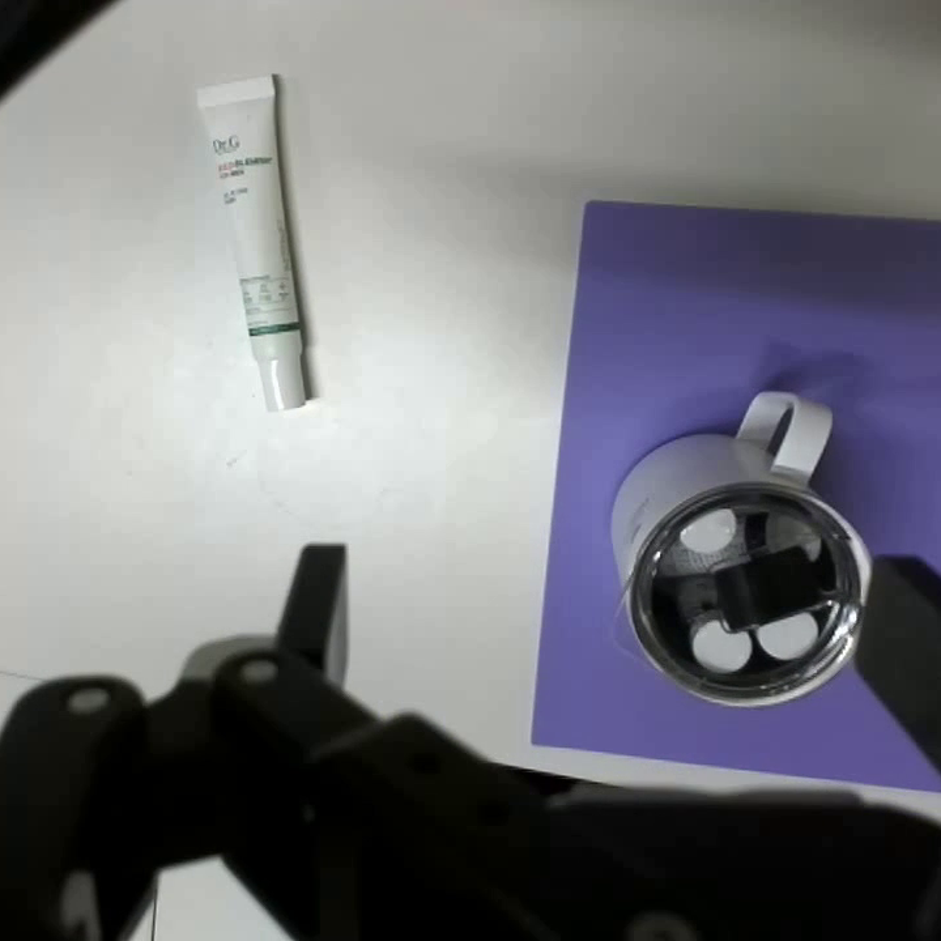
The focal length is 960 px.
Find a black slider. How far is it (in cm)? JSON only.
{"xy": [769, 590], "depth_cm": 34.3}
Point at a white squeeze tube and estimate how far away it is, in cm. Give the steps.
Pixel: (256, 243)
Endpoints: (237, 82), (273, 411)
Apparent size = √((273 - 237)² + (411 - 82)²) = 331 px
Real size ≈ 14.3 cm
Depth = focal length · real size / apparent size = 960 · 14.3 / 331 = 41.5 cm
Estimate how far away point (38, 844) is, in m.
0.086
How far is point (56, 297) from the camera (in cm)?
44.9
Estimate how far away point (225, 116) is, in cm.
41.5
